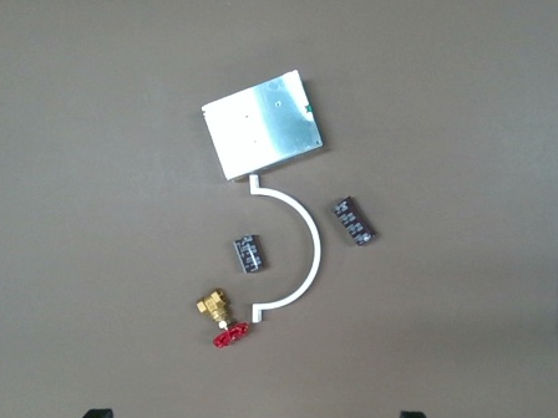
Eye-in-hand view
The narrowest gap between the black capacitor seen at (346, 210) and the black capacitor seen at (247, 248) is 0.109 meters.
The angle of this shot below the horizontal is 84 degrees.
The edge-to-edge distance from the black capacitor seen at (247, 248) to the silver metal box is 0.076 meters.
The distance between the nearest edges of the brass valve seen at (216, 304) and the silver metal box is 0.149 meters.
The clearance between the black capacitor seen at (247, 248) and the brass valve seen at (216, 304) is 0.044 meters.
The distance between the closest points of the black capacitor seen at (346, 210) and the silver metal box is 0.073 meters.
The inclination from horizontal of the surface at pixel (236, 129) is 2 degrees.
